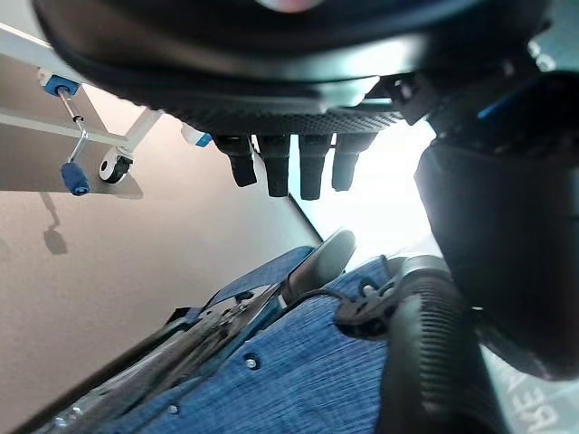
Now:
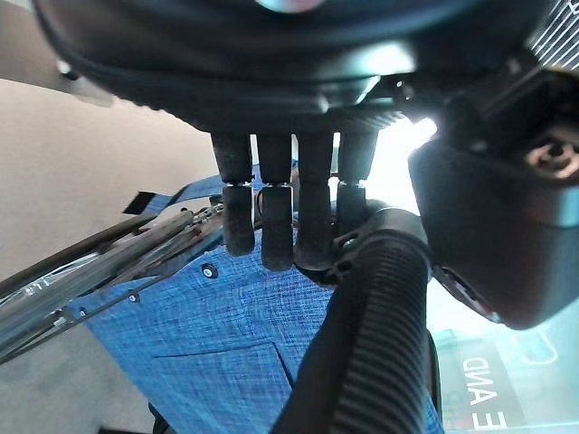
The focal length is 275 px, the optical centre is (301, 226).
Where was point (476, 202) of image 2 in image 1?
on the gripper
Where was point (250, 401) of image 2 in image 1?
hidden
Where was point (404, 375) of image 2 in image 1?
on the gripper
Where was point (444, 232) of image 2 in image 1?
on the gripper
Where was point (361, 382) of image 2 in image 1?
on the gripper
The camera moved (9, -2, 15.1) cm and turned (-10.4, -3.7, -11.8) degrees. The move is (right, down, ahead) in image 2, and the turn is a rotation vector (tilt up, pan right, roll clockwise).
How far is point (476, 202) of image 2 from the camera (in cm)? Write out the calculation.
Same point in image 1: it moves with the camera, so can't triangulate
Depth by eye ≈ 6.0 cm
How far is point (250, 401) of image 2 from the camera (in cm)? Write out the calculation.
Same point in image 1: hidden, so can't triangulate
Depth by eye ≈ 27.0 cm
